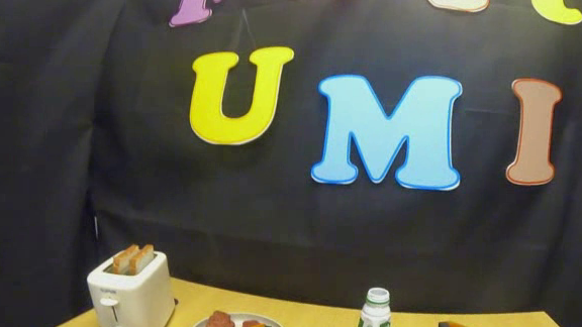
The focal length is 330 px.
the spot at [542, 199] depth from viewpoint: 63.0 cm
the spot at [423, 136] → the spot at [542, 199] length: 35.2 cm
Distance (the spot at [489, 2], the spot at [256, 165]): 80.5 cm
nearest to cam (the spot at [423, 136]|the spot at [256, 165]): the spot at [423, 136]
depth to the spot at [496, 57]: 67.2 cm
